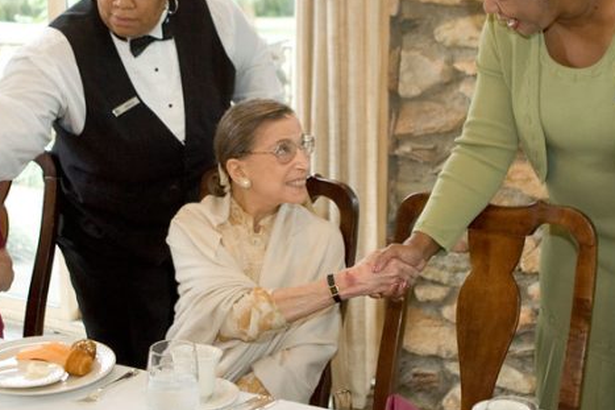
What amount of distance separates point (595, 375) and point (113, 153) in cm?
113

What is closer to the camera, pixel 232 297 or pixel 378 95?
pixel 232 297

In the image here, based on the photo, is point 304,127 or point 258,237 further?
point 304,127

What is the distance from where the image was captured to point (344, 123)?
3362 millimetres

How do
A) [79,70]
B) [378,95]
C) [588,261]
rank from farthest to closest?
[378,95], [79,70], [588,261]

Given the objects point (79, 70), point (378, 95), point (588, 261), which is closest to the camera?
point (588, 261)

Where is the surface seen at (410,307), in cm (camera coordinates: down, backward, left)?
(31, -341, -31)

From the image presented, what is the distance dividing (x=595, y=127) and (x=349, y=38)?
132cm

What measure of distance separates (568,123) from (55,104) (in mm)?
1082

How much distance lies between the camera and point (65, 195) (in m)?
2.60

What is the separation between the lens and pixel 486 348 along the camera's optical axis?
204 centimetres

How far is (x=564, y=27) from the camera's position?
6.85ft

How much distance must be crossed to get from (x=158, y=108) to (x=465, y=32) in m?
1.11

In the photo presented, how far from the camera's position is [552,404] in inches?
91.3

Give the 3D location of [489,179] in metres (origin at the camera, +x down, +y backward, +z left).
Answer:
(-0.05, -2.19, -0.36)

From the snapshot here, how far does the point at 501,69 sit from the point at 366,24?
3.65ft

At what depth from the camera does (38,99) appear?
2343mm

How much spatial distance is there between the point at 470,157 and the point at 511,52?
0.74 feet

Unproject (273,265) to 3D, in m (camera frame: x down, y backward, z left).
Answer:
(0.12, -2.28, 0.07)

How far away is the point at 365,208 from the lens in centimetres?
336

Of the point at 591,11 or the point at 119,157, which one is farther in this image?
the point at 119,157

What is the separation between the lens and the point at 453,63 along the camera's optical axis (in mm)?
3242

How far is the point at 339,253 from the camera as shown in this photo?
2312 millimetres
